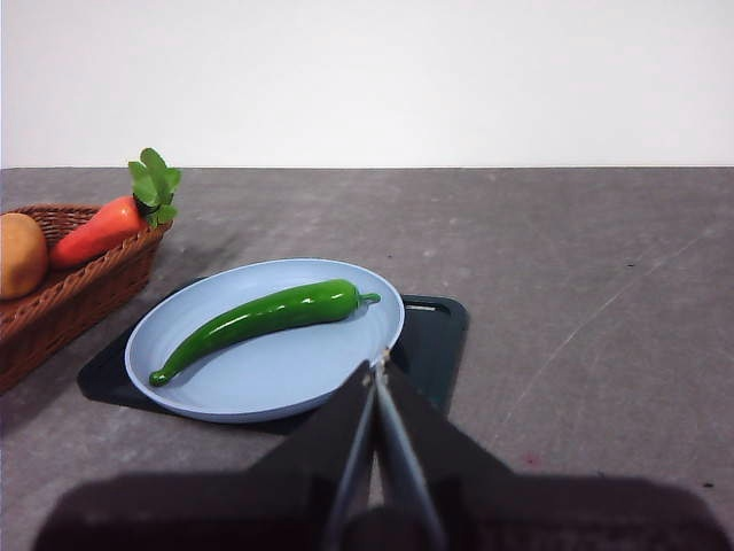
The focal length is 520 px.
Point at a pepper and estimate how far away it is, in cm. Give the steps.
Location: (327, 301)
Opposite edges: (169, 356), (356, 288)
Size in the image = √((356 - 169)² + (356 - 288)²) = 199 px
True size ≈ 14.3 cm
Depth = focal length × true size / size in the image = 520 × 14.3 / 199 = 37.4 cm
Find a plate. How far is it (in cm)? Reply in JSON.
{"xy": [276, 375], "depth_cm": 36.0}
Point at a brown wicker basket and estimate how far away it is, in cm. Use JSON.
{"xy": [39, 321], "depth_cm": 37.0}
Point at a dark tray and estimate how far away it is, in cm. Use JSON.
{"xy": [427, 350], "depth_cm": 37.9}
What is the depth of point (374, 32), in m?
0.687
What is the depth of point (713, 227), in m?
0.521
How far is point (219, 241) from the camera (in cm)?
58.6
